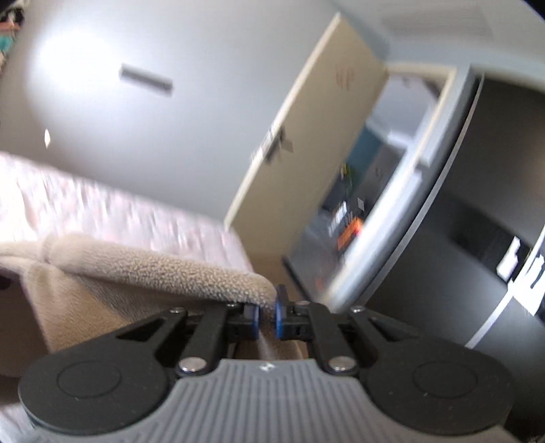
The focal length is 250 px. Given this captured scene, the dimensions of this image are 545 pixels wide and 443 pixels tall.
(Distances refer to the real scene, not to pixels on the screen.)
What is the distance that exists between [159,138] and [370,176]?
12.492ft

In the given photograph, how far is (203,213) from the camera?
200.3 centimetres

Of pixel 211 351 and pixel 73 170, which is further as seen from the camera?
pixel 73 170

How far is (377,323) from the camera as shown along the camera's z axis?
7.9 cm

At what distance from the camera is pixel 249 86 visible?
1614 mm

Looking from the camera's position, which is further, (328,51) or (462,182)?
(328,51)

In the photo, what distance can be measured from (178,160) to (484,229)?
6.713 feet

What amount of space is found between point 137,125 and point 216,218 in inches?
38.71

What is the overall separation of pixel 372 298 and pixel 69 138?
2.421 meters

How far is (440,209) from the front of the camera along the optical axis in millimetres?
1333

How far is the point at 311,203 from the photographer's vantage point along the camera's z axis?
212.7 centimetres

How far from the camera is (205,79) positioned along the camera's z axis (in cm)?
148.0

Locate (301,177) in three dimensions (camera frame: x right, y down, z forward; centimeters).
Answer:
(24.8, -37.9, 192.3)

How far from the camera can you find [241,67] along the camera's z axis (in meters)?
1.515

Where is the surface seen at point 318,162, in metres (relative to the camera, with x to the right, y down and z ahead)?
(0.389, -0.504, 1.923)

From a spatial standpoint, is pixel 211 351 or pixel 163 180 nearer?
pixel 211 351

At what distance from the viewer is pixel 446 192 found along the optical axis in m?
1.321
